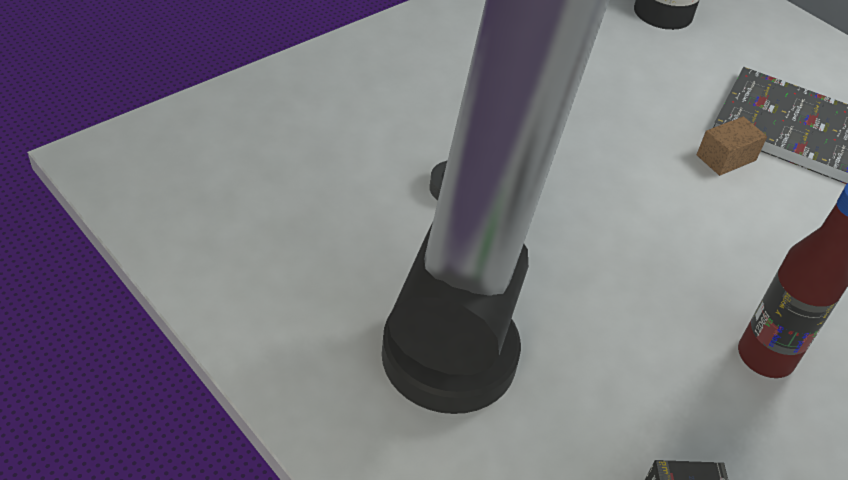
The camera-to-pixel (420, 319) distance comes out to 81 cm.
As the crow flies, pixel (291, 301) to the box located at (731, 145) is 56 cm.
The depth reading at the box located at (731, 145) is 113 cm.
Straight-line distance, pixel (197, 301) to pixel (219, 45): 161 cm.
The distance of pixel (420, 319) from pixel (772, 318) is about 35 cm.
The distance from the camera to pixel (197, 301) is 95 cm.
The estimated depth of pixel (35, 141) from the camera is 213 cm.
